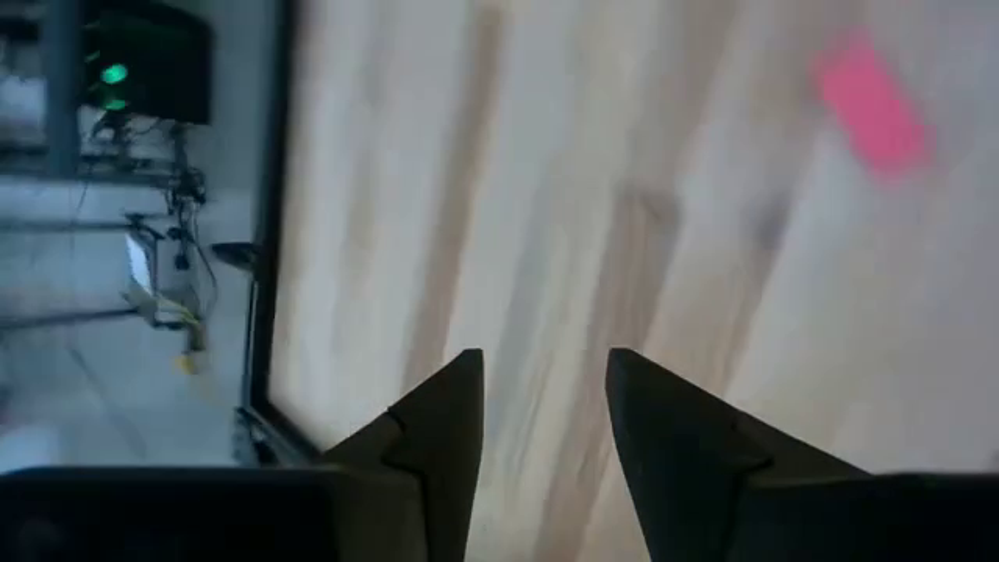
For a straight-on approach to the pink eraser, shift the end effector 4.9 inches to the right and 2.3 inches up.
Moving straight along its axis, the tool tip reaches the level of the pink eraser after 4.0 inches.
